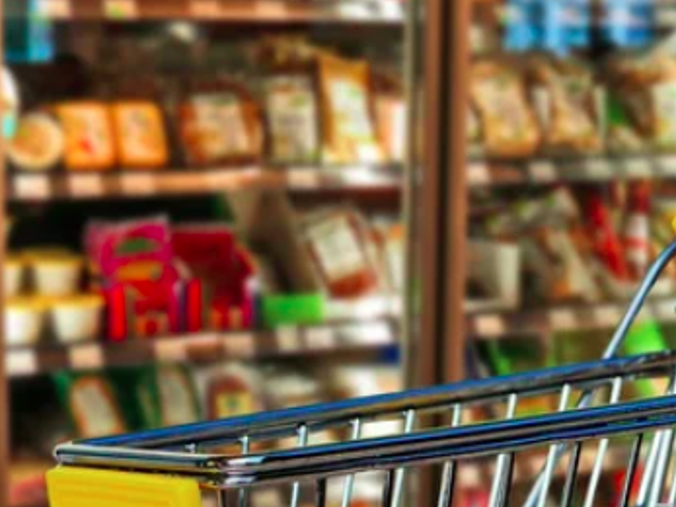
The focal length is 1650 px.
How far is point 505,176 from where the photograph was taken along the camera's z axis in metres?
3.20

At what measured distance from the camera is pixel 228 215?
3198mm

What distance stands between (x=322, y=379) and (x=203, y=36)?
0.72 metres

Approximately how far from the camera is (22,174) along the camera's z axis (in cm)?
274

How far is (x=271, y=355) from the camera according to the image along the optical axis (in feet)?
11.0

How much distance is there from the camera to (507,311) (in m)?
3.31

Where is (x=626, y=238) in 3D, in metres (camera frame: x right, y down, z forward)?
(0.62, -0.03, 3.57)

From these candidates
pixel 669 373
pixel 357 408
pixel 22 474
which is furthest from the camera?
pixel 22 474

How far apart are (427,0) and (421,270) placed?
0.47 meters

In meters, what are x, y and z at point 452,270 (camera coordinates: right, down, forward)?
(0.20, 0.03, 2.97)

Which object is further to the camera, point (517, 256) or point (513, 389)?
point (517, 256)

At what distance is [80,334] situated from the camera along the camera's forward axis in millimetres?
2860

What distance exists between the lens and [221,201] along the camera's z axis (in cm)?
319

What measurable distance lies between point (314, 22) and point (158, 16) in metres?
0.58

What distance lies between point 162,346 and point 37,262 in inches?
10.6

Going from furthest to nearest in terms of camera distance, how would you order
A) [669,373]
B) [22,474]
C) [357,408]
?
1. [22,474]
2. [669,373]
3. [357,408]

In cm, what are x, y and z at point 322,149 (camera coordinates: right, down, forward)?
(-3, -20, 315)

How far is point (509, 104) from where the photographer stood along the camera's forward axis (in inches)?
132

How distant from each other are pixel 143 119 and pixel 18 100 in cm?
22

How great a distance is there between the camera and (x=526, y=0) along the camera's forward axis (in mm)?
3396

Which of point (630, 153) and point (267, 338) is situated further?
point (630, 153)

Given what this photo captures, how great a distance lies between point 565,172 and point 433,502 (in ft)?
2.48

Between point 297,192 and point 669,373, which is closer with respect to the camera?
point 669,373
